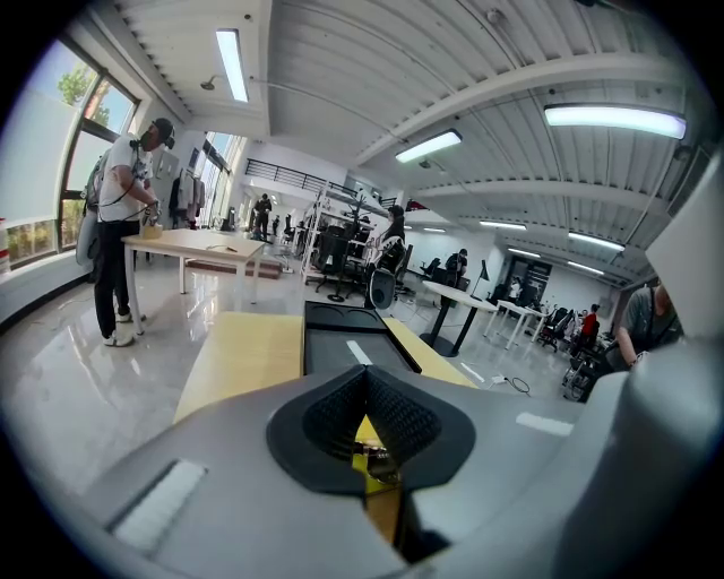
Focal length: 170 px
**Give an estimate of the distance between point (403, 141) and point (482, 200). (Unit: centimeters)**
~843.4 centimeters

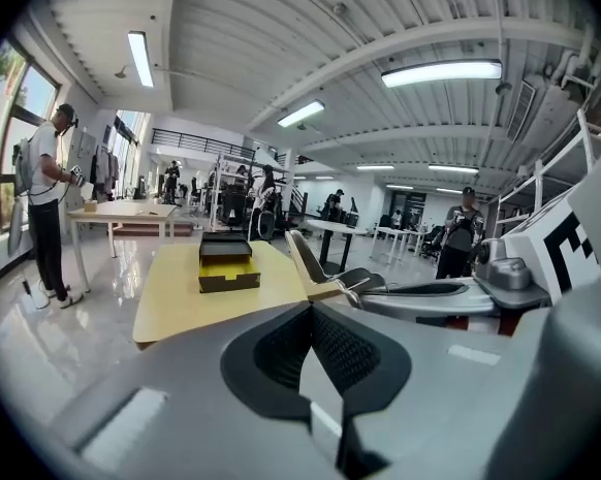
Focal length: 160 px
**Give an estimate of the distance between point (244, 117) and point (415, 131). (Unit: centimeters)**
~1285.8 centimeters

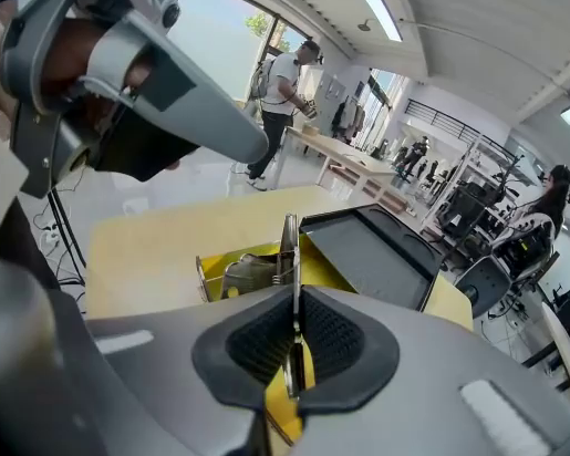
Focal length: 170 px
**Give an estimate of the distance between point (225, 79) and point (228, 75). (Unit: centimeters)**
~28.7 centimeters

